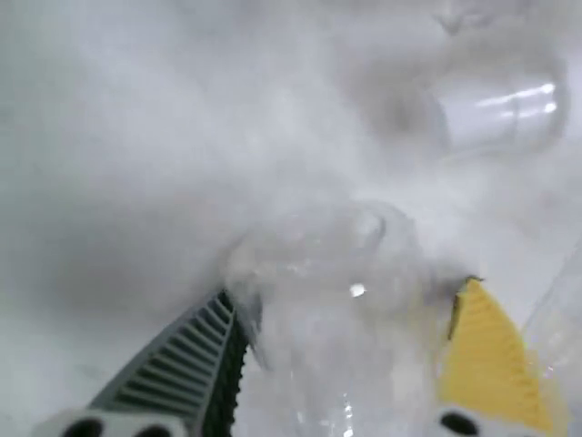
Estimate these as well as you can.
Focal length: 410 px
the spot at pixel 67,96 depth from viewpoint: 10.3 centimeters
sensor-to-spot at pixel 382,213 distance: 11.1 centimeters
Distance (the spot at pixel 67,96, the spot at pixel 90,138): 1.1 centimeters
camera-to-spot at pixel 147,76 distance: 10.1 centimeters
